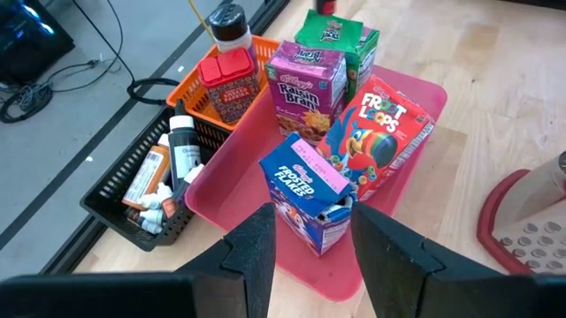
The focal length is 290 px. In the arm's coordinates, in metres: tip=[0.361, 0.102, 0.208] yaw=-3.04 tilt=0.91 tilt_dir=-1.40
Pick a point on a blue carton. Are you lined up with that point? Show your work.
Blue carton: at (311, 191)
Going straight down, the gripper lands at: (315, 291)
Offset right in the picture ~ 0.001 m
Offset up in the picture ~ 0.054 m
Picture right, in the arm's axes = (cos(yaw), sin(yaw)) = (cos(-3.04), sin(-3.04)) = (-0.995, -0.101)
Picture up, in the arm's axes = (-sin(yaw), cos(yaw)) = (0.101, -0.995)
Move = offset right * picture right + offset up * picture up = 0.001 * (-0.995, -0.101) + 0.054 * (0.101, -0.995) = (0.004, -0.054) m
New position = tip + move = (0.361, 0.102) + (0.004, -0.054) = (0.365, 0.048) m
Length of the move = sqrt(0.004**2 + (-0.054)**2) = 0.054 m
Lined up (within 0.02 m)? 0.054 >= 0.02, so no
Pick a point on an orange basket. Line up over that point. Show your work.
Orange basket: at (213, 129)
Going straight down, the gripper lands at: (315, 291)
Offset right in the picture ~ -0.112 m
Offset up in the picture ~ 0.174 m
Picture right, in the arm's axes = (cos(yaw), sin(yaw)) = (cos(-3.04), sin(-3.04)) = (-0.995, -0.101)
Picture up, in the arm's axes = (-sin(yaw), cos(yaw)) = (0.101, -0.995)
Move = offset right * picture right + offset up * picture up = -0.112 * (-0.995, -0.101) + 0.174 * (0.101, -0.995) = (0.129, -0.162) m
New position = tip + move = (0.361, 0.102) + (0.129, -0.162) = (0.490, -0.060) m
Length of the move = sqrt(0.129**2 + (-0.162)**2) = 0.207 m
Lined up before moving (within 0.02 m)? 0.207 >= 0.02, so no
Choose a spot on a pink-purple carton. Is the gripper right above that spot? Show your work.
Pink-purple carton: at (305, 70)
Going straight down, the gripper lands at: (315, 291)
Offset right in the picture ~ 0.002 m
Offset up in the picture ~ 0.175 m
Picture right, in the arm's axes = (cos(yaw), sin(yaw)) = (cos(-3.04), sin(-3.04)) = (-0.995, -0.101)
Picture up, in the arm's axes = (-sin(yaw), cos(yaw)) = (0.101, -0.995)
Move = offset right * picture right + offset up * picture up = 0.002 * (-0.995, -0.101) + 0.175 * (0.101, -0.995) = (0.016, -0.174) m
New position = tip + move = (0.361, 0.102) + (0.016, -0.174) = (0.377, -0.072) m
Length of the move = sqrt(0.016**2 + (-0.174)**2) = 0.175 m
Lined up (within 0.02 m)? 0.175 >= 0.02, so no
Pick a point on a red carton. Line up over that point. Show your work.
Red carton: at (384, 126)
Going straight down, the gripper lands at: (315, 291)
Offset right in the picture ~ 0.074 m
Offset up in the picture ~ 0.133 m
Picture right, in the arm's axes = (cos(yaw), sin(yaw)) = (cos(-3.04), sin(-3.04)) = (-0.995, -0.101)
Picture up, in the arm's axes = (-sin(yaw), cos(yaw)) = (0.101, -0.995)
Move = offset right * picture right + offset up * picture up = 0.074 * (-0.995, -0.101) + 0.133 * (0.101, -0.995) = (-0.060, -0.140) m
New position = tip + move = (0.361, 0.102) + (-0.060, -0.140) = (0.301, -0.038) m
Length of the move = sqrt((-0.060)**2 + (-0.140)**2) = 0.152 m
Lined up before moving (within 0.02 m)? 0.152 >= 0.02, so no
